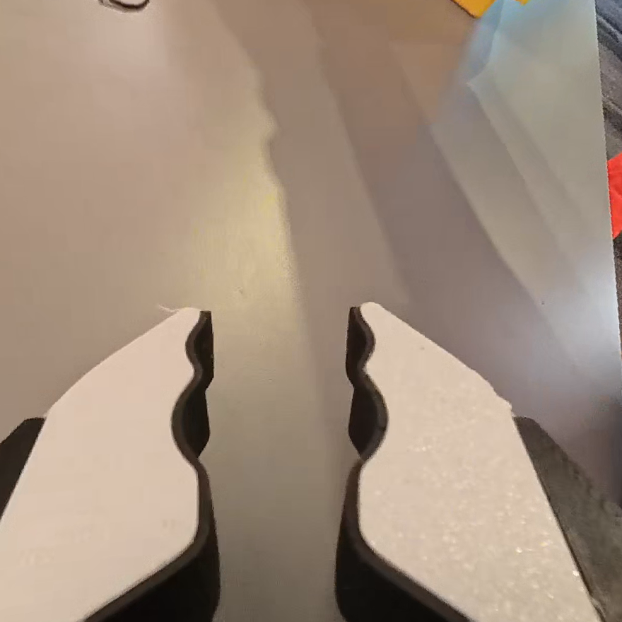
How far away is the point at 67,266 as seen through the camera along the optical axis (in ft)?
0.570

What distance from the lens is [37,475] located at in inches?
3.05

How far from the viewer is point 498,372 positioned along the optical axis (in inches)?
9.89

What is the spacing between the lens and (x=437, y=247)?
0.276 meters

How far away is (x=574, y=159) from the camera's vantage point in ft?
1.345

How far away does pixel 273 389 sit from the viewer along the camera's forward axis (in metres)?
0.188

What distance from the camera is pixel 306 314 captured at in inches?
8.39

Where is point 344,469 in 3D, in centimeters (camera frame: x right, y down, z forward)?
(1.0, 5.4, 18.6)

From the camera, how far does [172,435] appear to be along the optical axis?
8.6cm

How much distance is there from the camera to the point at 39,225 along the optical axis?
0.578 ft
